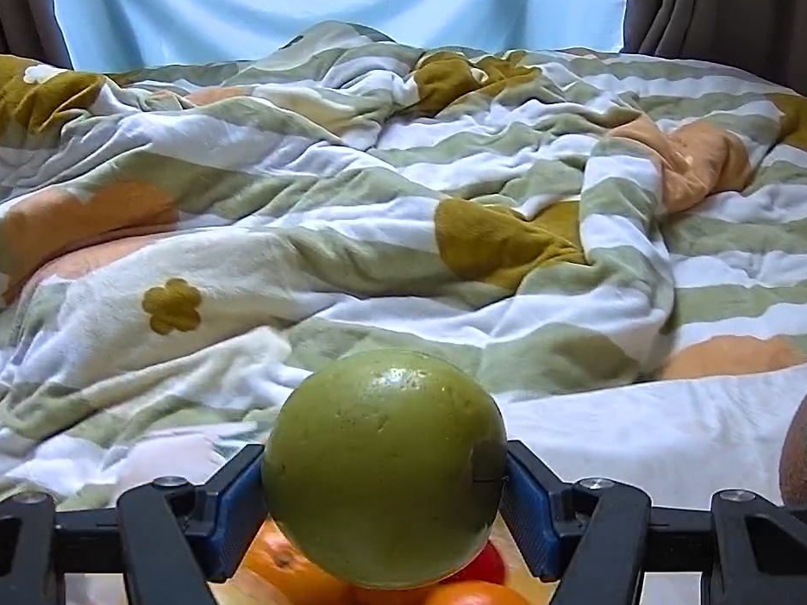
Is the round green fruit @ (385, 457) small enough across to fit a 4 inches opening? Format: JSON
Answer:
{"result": true}
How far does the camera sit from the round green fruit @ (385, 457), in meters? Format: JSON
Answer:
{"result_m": 0.116}
